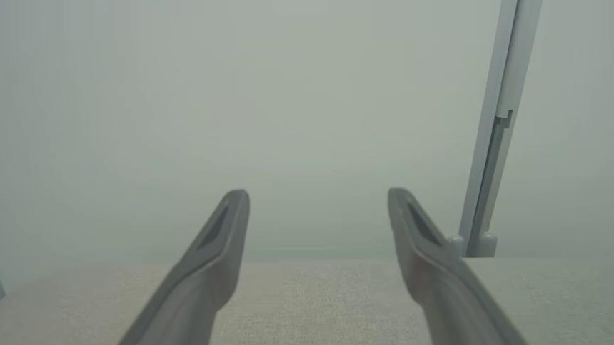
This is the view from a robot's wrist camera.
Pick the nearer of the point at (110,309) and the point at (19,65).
The point at (110,309)
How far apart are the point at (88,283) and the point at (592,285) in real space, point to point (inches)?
22.5in
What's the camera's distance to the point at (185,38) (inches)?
22.9in
